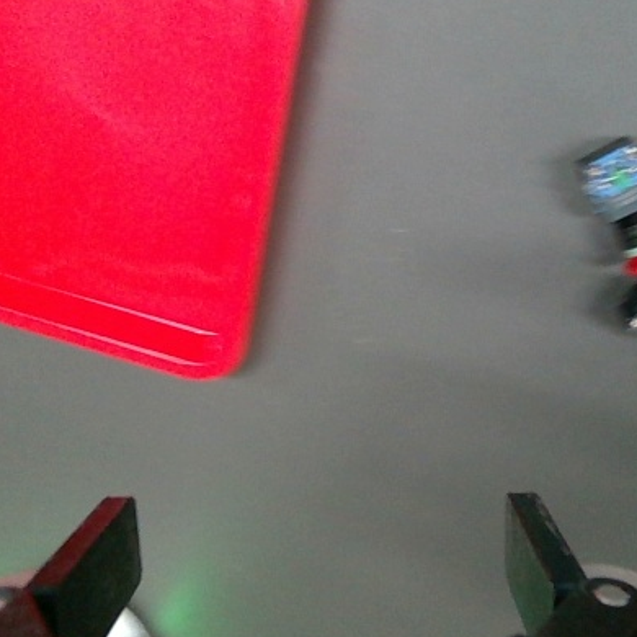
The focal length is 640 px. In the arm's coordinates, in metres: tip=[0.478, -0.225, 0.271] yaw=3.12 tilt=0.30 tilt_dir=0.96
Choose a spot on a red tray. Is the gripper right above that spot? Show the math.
Red tray: at (92, 54)
Going straight down, the gripper lands at: (418, 254)
Error right in the picture ~ -0.214 m
Error up in the picture ~ 0.131 m
Picture right, in the arm's axes = (cos(yaw), sin(yaw)) = (cos(3.12), sin(3.12)) = (-1.000, 0.022)
Picture up, in the arm's axes = (-sin(yaw), cos(yaw)) = (-0.022, -1.000)
Move = error right * picture right + error up * picture up = -0.214 * (-1.000, 0.022) + 0.131 * (-0.022, -1.000) = (0.211, -0.136) m
Goal = tip + move = (0.478, -0.225) + (0.211, -0.136) = (0.689, -0.361) m
Length of the move = sqrt(0.211**2 + (-0.136)**2) = 0.251 m
Lined up (within 0.02 m)? 0.251 >= 0.02, so no
